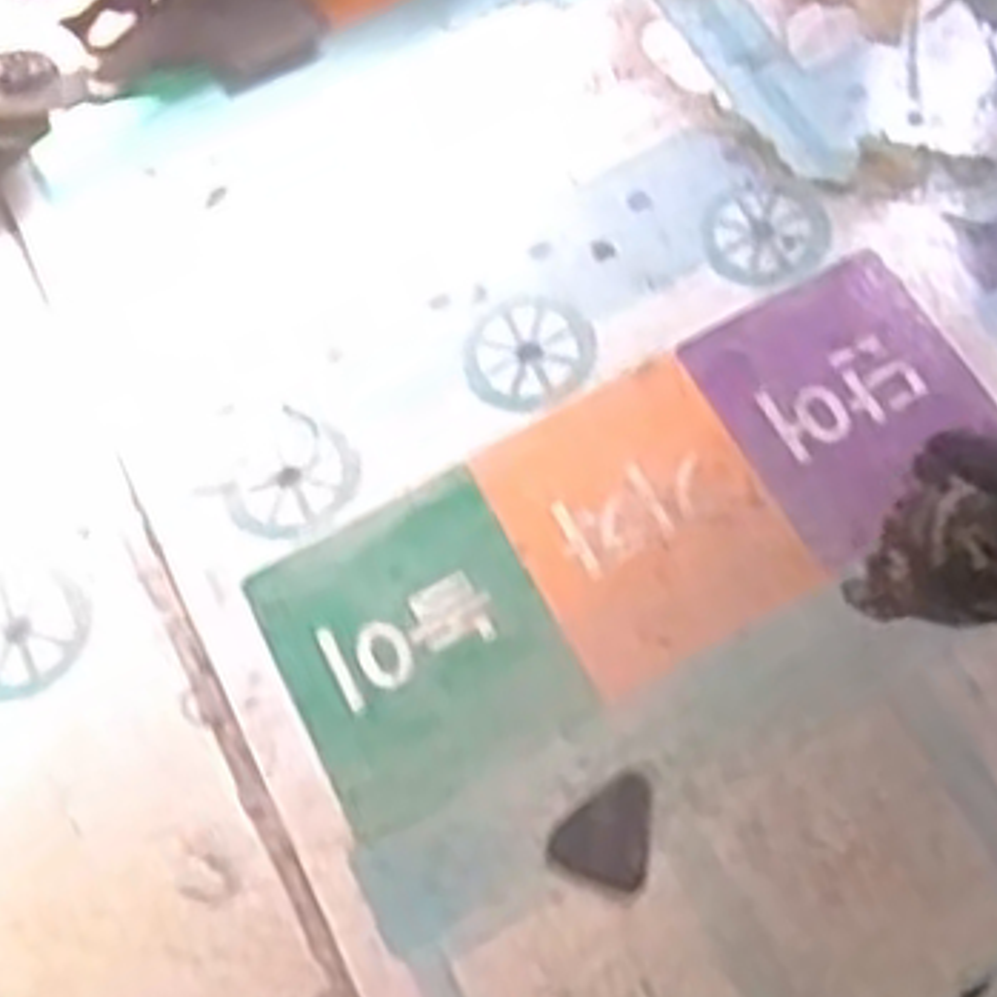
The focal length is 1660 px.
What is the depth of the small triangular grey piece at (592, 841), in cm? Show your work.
Edge pixels: (622, 771), (622, 897)
True size ≈ 3.2 cm
Apparent size = 897 - 771 = 126 px
Depth = focal length × true size / apparent size = 1660 × 3.2 / 126 = 42.2 cm
